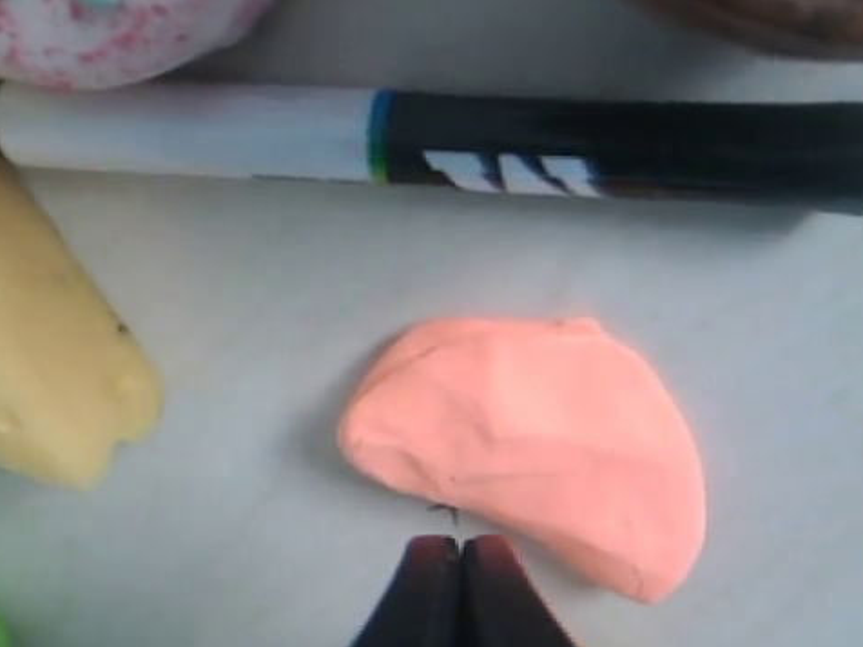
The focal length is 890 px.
Compute the distance between the fingertips and the marker at <419, 136>.
Answer:
2.8 inches
